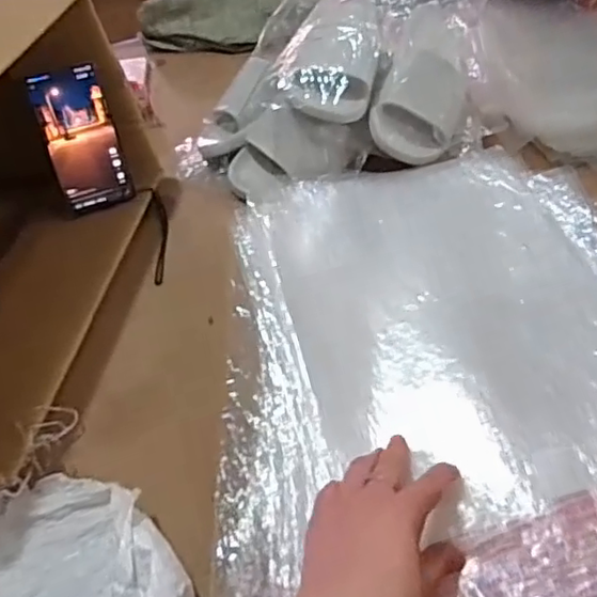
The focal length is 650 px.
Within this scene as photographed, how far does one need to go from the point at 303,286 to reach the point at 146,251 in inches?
8.68

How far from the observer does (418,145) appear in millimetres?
724

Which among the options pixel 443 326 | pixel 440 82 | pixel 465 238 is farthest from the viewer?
pixel 440 82

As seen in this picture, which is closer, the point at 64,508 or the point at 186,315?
the point at 64,508

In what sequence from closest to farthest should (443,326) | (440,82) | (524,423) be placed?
(524,423) < (443,326) < (440,82)

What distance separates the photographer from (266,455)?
53.7cm

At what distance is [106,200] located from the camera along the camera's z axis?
0.754m

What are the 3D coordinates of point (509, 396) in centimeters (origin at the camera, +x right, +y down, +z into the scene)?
(17.3, 7.8, 53.3)

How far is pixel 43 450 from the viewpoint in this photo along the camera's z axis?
1.880 feet

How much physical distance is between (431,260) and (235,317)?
0.656 feet

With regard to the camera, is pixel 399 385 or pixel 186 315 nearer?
pixel 399 385

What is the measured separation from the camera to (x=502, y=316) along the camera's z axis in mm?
592

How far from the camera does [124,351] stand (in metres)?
0.654

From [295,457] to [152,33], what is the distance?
2.730 feet

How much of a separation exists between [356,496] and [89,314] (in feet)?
1.182

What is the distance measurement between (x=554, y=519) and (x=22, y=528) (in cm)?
38.7

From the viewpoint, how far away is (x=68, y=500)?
541mm

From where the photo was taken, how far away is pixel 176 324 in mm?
666

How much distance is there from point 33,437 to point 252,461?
18.2 cm

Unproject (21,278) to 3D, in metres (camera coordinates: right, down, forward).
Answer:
(-0.279, -0.026, 0.700)

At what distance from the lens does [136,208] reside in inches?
30.12

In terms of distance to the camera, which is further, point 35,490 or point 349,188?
point 349,188

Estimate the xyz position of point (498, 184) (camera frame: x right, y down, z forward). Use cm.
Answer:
(22.0, -12.5, 68.5)
